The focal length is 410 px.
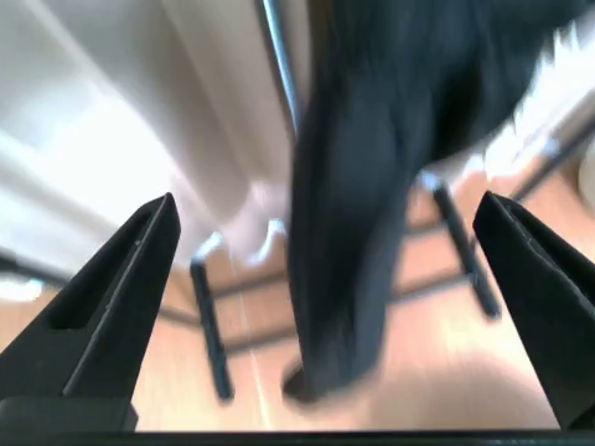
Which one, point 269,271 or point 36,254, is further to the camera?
point 269,271

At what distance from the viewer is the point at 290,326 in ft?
3.747

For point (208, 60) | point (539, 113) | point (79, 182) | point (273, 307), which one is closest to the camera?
point (208, 60)

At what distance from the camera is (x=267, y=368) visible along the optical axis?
1103mm

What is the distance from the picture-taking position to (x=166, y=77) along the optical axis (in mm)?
569

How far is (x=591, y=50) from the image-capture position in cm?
75.1

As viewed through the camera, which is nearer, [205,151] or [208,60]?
[208,60]

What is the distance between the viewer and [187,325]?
46.42 inches

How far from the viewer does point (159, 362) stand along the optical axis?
3.764ft

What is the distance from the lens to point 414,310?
3.634 ft

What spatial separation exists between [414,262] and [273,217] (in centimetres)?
42.6

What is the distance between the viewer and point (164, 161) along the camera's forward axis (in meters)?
0.744

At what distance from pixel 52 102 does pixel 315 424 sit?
3.027ft

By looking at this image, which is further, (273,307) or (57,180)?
(273,307)

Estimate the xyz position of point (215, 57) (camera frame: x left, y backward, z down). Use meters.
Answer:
(0.117, -0.571, -0.234)

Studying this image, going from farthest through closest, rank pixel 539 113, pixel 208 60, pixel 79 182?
pixel 539 113 → pixel 79 182 → pixel 208 60

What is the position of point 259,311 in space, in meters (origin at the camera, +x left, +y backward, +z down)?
(0.110, -1.170, 0.256)

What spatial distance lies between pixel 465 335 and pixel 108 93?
992mm

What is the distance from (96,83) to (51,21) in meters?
0.103

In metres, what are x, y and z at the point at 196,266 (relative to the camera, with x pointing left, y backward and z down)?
(0.307, -1.230, 0.133)

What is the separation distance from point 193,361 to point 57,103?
0.810 meters

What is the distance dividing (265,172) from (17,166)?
463mm

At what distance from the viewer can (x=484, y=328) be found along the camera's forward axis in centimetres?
106.6
